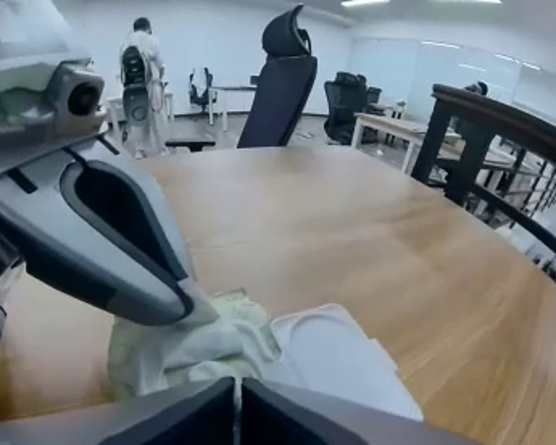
[request] Depth check: which is nearer the camera, the point at [448, 337] or the point at [226, 94]?
[reply] the point at [448, 337]
[request] The point at [402, 63]: how much farther than the point at [41, 263] in meters?
[reply] about 4.33 metres
[request] Does the point at [129, 95] appear deeper in the image than the point at [302, 166]? True or false?
[reply] true
[request] Estimate how far from the lens the point at [192, 105] is. Measure in meters.
[reply] about 4.62 metres
[request] What's the distance between the point at [448, 337] and the point at [192, 105] in meters?
[reply] about 5.41 metres
